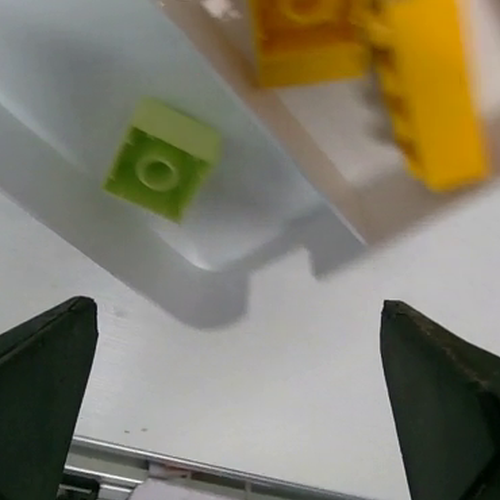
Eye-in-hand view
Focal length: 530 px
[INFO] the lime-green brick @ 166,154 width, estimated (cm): 3
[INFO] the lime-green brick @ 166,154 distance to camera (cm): 19
